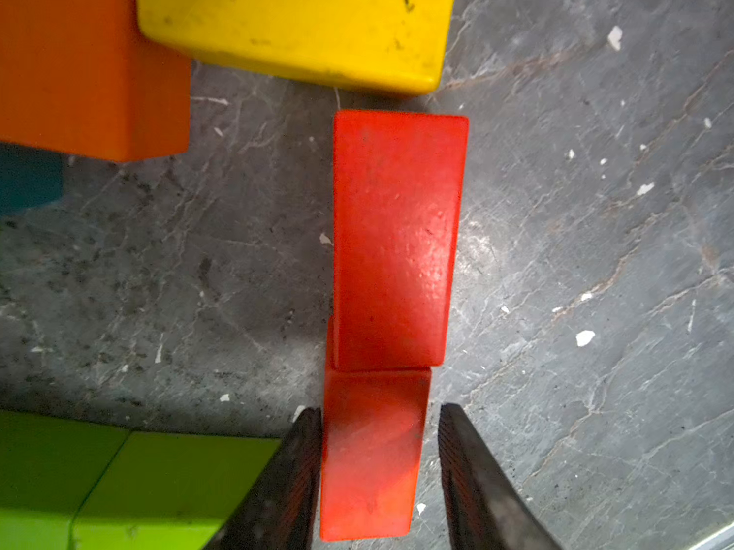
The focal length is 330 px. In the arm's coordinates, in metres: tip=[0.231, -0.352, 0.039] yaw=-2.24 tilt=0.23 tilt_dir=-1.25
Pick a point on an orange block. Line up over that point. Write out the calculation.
Orange block: pixel (58, 58)
Going straight down, the gripper lands at: (380, 430)
Error right in the image ≈ -0.058 m
Error up in the image ≈ 0.088 m
Image right, in the arm's axes = (cos(yaw), sin(yaw)) = (cos(-2.24), sin(-2.24)) = (-0.620, -0.784)
Image up, in the arm's axes = (-sin(yaw), cos(yaw)) = (0.784, -0.620)
Move = error right × image right + error up × image up = -0.058 × (-0.620, -0.784) + 0.088 × (0.784, -0.620) = (0.105, -0.009) m
Goal = tip + move = (0.231, -0.352) + (0.105, -0.009) = (0.336, -0.361) m
Distance to move = √(0.105² + (-0.009)²) = 0.105 m
Lined up before moving (within 0.02 m)? 0.105 ≥ 0.02, so no
